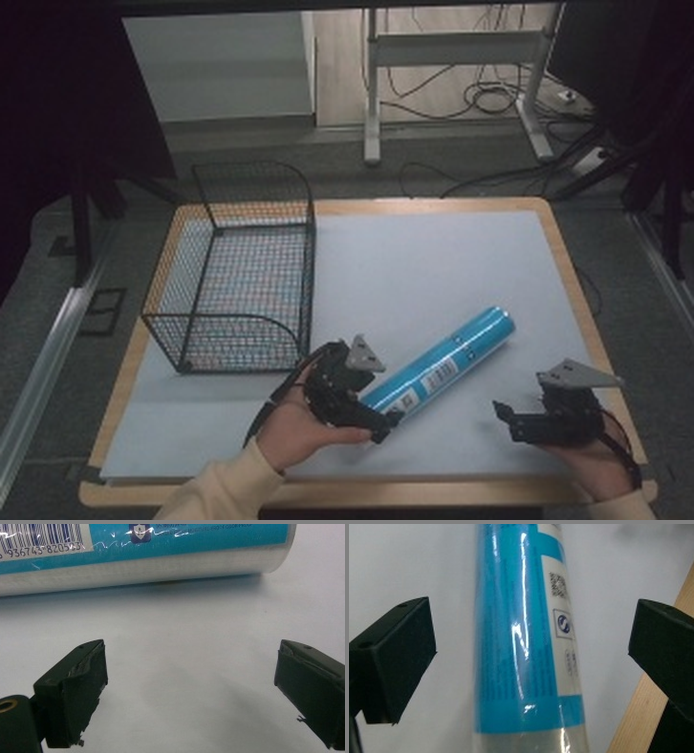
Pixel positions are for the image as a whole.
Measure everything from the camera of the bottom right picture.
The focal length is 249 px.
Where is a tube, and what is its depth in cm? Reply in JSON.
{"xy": [519, 622], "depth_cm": 12.5}
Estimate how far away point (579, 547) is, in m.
0.209
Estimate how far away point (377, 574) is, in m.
0.187
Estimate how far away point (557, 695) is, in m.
0.114
